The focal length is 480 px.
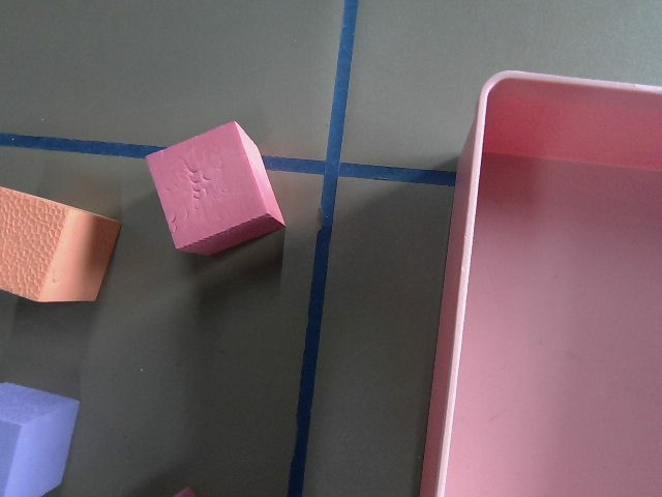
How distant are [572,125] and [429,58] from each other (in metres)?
0.116

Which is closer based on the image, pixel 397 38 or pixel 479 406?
pixel 479 406

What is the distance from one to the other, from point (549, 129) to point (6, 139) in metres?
0.388

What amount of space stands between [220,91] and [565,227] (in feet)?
0.864

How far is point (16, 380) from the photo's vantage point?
1.145 ft

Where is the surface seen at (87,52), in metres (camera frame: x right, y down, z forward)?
(-0.188, -0.149, 0.366)

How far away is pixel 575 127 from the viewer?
0.280m

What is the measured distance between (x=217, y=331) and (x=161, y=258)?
0.068 m

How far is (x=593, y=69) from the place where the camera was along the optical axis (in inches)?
13.18

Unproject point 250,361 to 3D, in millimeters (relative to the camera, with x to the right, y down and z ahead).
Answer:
(-57, 81, 337)

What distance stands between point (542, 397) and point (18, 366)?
14.64 inches

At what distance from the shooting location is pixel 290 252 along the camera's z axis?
34.1 centimetres

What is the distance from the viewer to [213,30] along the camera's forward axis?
0.359m

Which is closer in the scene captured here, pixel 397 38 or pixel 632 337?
pixel 632 337

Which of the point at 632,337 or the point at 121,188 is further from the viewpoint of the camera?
the point at 121,188

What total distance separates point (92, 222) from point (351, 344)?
0.632ft

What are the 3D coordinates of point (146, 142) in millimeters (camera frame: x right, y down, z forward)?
(-139, -78, 356)

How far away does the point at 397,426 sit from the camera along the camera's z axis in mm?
325

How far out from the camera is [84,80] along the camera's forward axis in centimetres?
36.4

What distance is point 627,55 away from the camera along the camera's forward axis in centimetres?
33.4

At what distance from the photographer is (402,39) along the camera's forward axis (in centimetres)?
34.7
